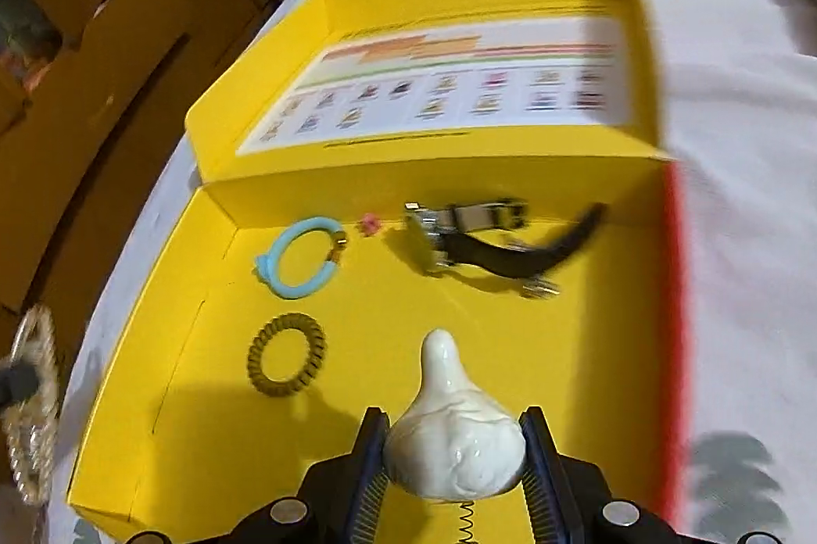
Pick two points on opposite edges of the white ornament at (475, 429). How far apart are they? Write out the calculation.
Actual span ≈ 2.8 cm
Opposite edges: (409, 405), (525, 448)
Span in the image = sqrt((525 - 409)^2 + (448 - 405)^2) = 124 px
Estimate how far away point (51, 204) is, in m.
0.681
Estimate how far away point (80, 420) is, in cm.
32.5
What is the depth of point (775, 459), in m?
0.185
